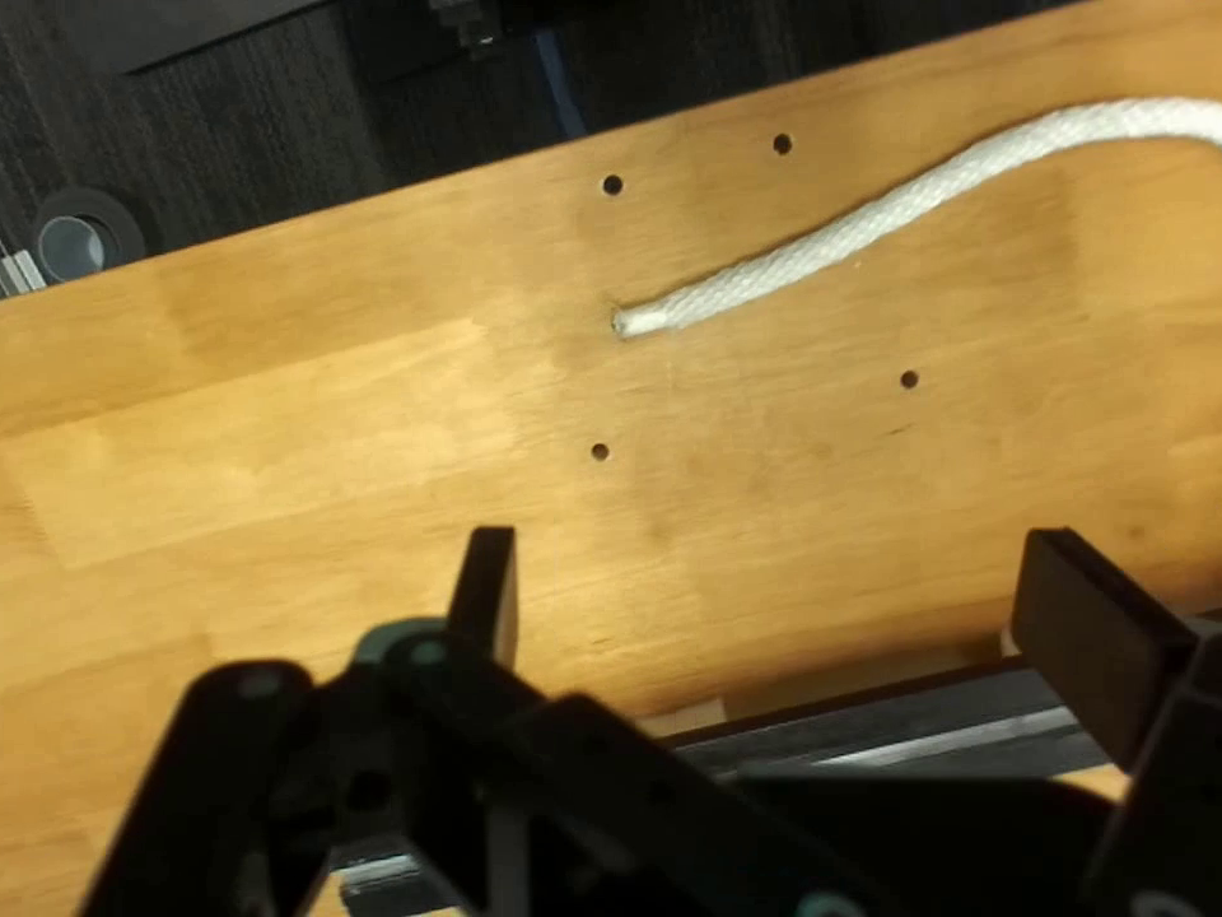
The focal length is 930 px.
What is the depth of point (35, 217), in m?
1.185
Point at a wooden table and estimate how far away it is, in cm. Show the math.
Pixel: (289, 471)
Edges: (537, 153), (684, 705)
Size in the image = √((684 − 537)² + (705 − 153)²) = 571 px
True size ≈ 30.9 cm
Depth = focal length × true size / size in the image = 930 × 30.9 / 571 = 50.3 cm
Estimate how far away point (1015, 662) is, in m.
0.465
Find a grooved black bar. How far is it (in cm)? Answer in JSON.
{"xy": [886, 717], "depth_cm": 46.8}
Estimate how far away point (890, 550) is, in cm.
49.9
